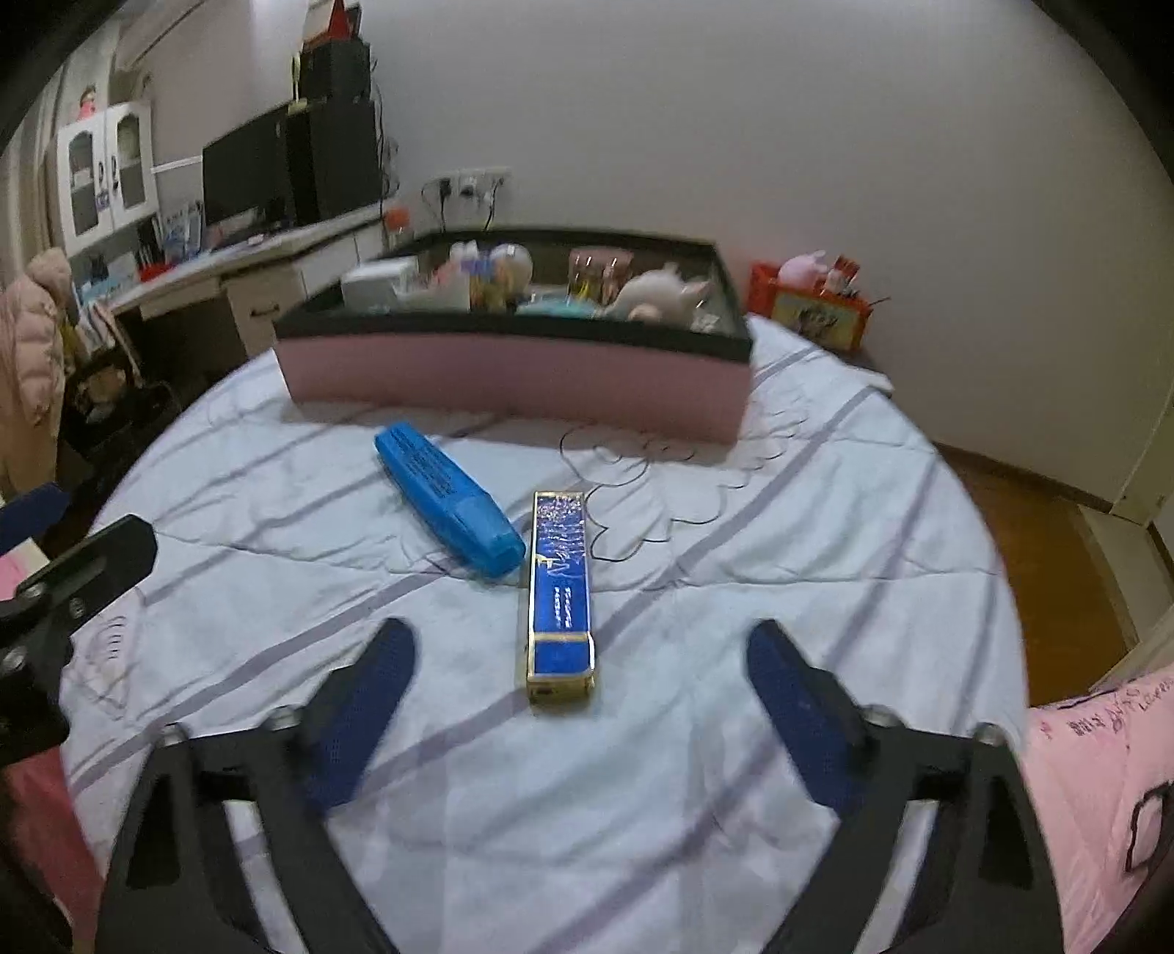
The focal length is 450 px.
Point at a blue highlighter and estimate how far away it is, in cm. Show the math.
Location: (448, 507)
Endpoints: (425, 525), (471, 478)
Apparent size = √((471 − 425)² + (525 − 478)²) = 66 px
True size ≈ 2.6 cm
Depth = focal length × true size / apparent size = 450 × 2.6 / 66 = 17.7 cm
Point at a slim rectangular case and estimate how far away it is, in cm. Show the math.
Location: (561, 595)
Endpoints: (527, 597), (590, 597)
Apparent size = 590 − 527 = 63 px
True size ≈ 2.0 cm
Depth = focal length × true size / apparent size = 450 × 2.0 / 63 = 14.3 cm
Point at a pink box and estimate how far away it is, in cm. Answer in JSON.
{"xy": [513, 381], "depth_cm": 21.8}
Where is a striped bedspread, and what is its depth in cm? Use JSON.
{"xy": [806, 528], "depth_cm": 17.4}
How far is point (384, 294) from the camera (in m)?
0.267
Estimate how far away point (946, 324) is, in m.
1.059
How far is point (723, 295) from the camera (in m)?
0.264
